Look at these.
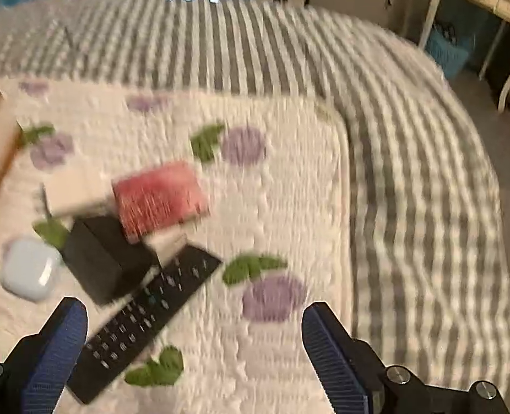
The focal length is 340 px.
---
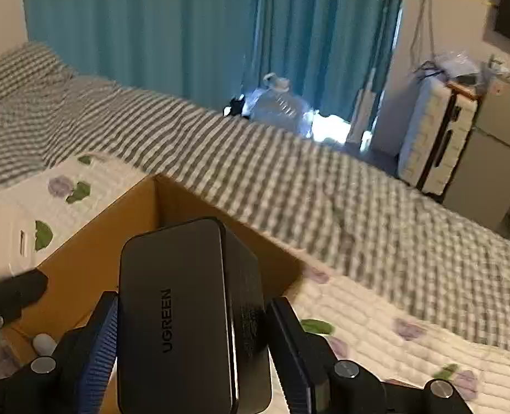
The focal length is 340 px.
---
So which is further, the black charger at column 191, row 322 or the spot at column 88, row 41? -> The spot at column 88, row 41
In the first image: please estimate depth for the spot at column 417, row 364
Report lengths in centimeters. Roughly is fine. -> 20 cm
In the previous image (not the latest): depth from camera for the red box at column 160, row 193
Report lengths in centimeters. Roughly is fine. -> 27 cm
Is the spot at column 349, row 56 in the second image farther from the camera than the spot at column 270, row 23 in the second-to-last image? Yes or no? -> Yes
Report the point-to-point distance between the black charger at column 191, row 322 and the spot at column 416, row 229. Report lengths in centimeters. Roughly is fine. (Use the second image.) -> 47 cm
